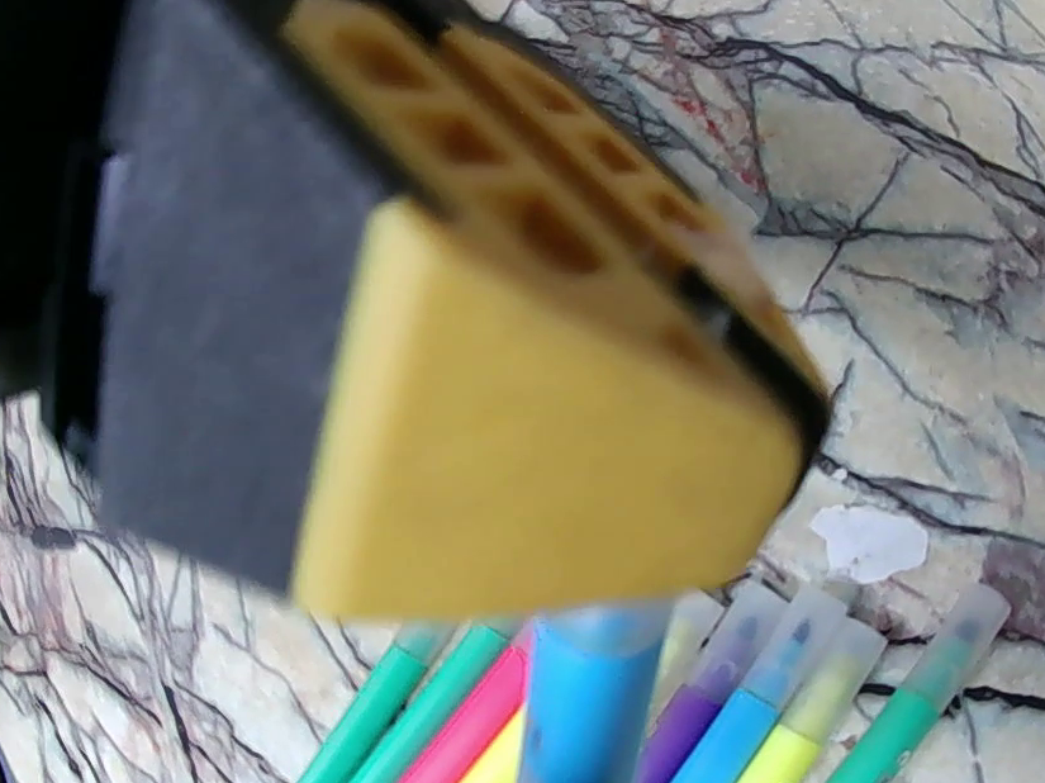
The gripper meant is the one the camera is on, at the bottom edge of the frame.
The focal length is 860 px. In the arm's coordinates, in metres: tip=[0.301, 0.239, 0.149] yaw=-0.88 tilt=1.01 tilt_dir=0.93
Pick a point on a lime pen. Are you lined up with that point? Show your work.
Lime pen: at (770, 779)
Going straight down, the gripper lands at: (594, 775)
Offset right in the image: about 0.001 m
Offset up in the image: about -0.003 m
Image right, in the arm's axes = (cos(yaw), sin(yaw)) = (cos(-0.88), sin(-0.88)) = (0.637, -0.771)
Image up, in the arm's axes = (-sin(yaw), cos(yaw)) = (0.771, 0.637)
Move = offset right * image right + offset up * image up = 0.001 * (0.637, -0.771) + (-0.003) * (0.771, 0.637) = (-0.002, -0.003) m
New position = tip + move = (0.301, 0.239) + (-0.002, -0.003) = (0.299, 0.236) m
Distance to move = sqrt((-0.002)^2 + (-0.003)^2) = 0.004 m
Lined up (within 0.02 m)? 0.004 < 0.02, so yes
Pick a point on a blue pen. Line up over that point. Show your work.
Blue pen: at (731, 743)
Going straight down, the gripper lands at: (594, 775)
Offset right in the image: about -0.009 m, after correcting for the viewing angle (in raw pixels, the point is right of the landing spot)
Offset up in the image: about 0.008 m
Image right, in the arm's axes = (cos(yaw), sin(yaw)) = (cos(-0.88), sin(-0.88)) = (0.637, -0.771)
Image up, in the arm's axes = (-sin(yaw), cos(yaw)) = (0.771, 0.637)
Move = offset right * image right + offset up * image up = -0.009 * (0.637, -0.771) + 0.008 * (0.771, 0.637) = (0.000, 0.012) m
New position = tip + move = (0.301, 0.239) + (0.000, 0.012) = (0.301, 0.251) m
Distance to move = sqrt(0.000^2 + 0.012^2) = 0.012 m
Lined up already (within 0.02 m)? 0.012 < 0.02, so yes
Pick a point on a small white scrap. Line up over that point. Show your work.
Small white scrap: at (872, 545)
Going straight down, the gripper lands at: (594, 775)
Offset right in the image: about 0.034 m
Offset up in the image: about 0.063 m
Image right, in the arm's axes = (cos(yaw), sin(yaw)) = (cos(-0.88), sin(-0.88)) = (0.637, -0.771)
Image up, in the arm's axes = (-sin(yaw), cos(yaw)) = (0.771, 0.637)
Move = offset right * image right + offset up * image up = 0.034 * (0.637, -0.771) + 0.063 * (0.771, 0.637) = (0.070, 0.014) m
New position = tip + move = (0.301, 0.239) + (0.070, 0.014) = (0.371, 0.253) m
Distance to move = sqrt(0.070^2 + 0.014^2) = 0.071 m
Lined up already (within 0.02 m)? 0.071 >= 0.02, so no
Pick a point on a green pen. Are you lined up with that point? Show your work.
Green pen: at (978, 617)
Going straight down, the gripper lands at: (594, 775)
Offset right in the image: about 0.062 m
Offset up in the image: about 0.034 m
Image right, in the arm's axes = (cos(yaw), sin(yaw)) = (cos(-0.88), sin(-0.88)) = (0.637, -0.771)
Image up, in the arm's axes = (-sin(yaw), cos(yaw)) = (0.771, 0.637)
Move = offset right * image right + offset up * image up = 0.062 * (0.637, -0.771) + 0.034 * (0.771, 0.637) = (0.066, -0.026) m
New position = tip + move = (0.301, 0.239) + (0.066, -0.026) = (0.367, 0.213) m
Distance to move = sqrt(0.066^2 + (-0.026)^2) = 0.071 m
Lined up (within 0.02 m)? 0.071 >= 0.02, so no
